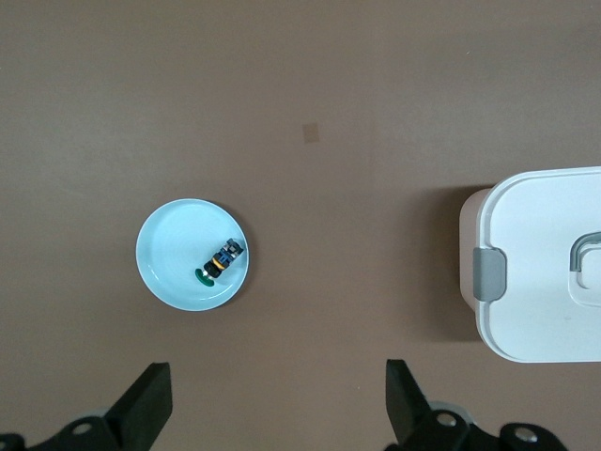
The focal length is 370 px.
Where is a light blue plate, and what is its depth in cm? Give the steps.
Location: (180, 237)
Endpoints: (136, 255), (248, 255)
Span in the image = 248 - 136 = 112 px
True span ≈ 18.3 cm
Depth = focal length · true span / span in the image = 370 · 18.3 / 112 = 60.5 cm
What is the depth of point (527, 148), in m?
0.560
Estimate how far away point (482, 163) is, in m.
0.566
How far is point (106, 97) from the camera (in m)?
0.579
